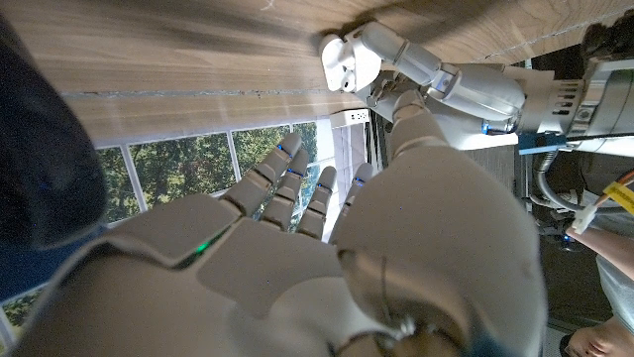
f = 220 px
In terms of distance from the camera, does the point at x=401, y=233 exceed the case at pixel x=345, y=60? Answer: no
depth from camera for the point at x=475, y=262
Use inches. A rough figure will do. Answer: 2 inches
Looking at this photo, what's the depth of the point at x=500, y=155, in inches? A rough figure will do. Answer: 60 inches
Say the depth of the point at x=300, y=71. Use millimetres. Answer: 266 millimetres
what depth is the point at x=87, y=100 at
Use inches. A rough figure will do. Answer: 8 inches
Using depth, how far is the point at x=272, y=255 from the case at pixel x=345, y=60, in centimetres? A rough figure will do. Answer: 17 centimetres
